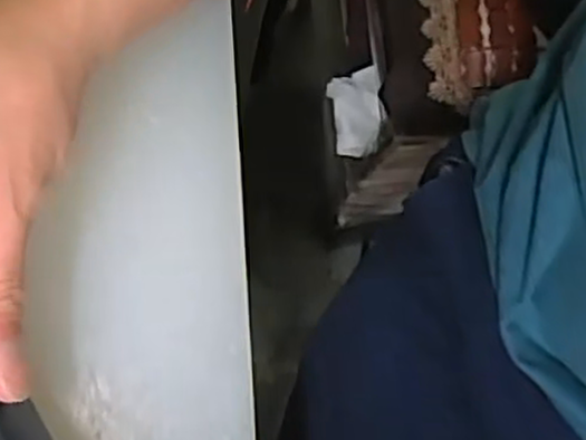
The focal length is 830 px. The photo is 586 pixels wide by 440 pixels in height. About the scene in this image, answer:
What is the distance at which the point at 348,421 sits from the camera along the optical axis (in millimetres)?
495

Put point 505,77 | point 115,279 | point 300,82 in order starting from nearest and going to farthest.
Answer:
point 115,279 < point 505,77 < point 300,82

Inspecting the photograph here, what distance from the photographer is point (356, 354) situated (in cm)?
49.5

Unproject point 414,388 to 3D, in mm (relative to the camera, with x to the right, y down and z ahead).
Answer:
(64, 91, 490)

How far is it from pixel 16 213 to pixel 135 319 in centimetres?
9.1

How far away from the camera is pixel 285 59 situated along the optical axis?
109.5cm

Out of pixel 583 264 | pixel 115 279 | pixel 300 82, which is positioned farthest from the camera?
pixel 300 82

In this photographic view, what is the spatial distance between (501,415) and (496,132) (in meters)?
0.150

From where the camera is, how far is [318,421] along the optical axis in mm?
497

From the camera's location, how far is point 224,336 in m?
0.351

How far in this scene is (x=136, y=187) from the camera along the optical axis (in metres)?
0.362

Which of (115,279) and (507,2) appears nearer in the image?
(115,279)

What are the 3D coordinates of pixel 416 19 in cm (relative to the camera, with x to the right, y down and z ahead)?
(9.6, -15.9, 66.6)

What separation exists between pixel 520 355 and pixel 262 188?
0.715m

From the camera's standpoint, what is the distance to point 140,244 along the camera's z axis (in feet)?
1.169

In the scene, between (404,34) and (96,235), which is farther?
(404,34)

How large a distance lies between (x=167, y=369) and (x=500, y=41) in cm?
41.2

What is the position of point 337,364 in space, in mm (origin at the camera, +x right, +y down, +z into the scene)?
(23, 81, 497)

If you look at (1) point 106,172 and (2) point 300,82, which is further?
(2) point 300,82

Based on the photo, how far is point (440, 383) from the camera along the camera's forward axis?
48.6 centimetres

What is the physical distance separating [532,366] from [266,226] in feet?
2.278

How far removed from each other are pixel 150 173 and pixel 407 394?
0.212 meters

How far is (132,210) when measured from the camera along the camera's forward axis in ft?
1.179
